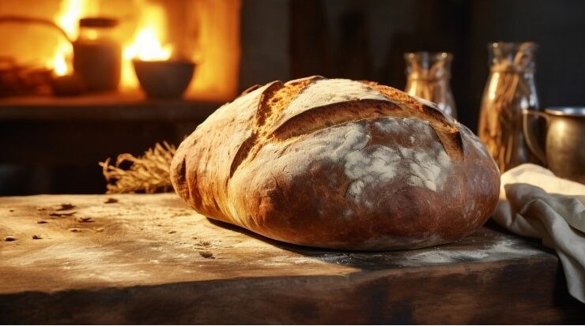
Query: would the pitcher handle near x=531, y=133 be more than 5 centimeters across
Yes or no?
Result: No.
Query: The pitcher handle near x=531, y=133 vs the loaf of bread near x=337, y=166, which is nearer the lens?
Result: The loaf of bread.
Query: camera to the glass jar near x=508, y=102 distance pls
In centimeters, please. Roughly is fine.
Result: Approx. 139 centimeters.
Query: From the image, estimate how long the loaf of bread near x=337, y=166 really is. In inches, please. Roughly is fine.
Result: Approx. 12 inches.
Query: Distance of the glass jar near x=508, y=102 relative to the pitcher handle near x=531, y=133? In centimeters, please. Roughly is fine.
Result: Approx. 6 centimeters.
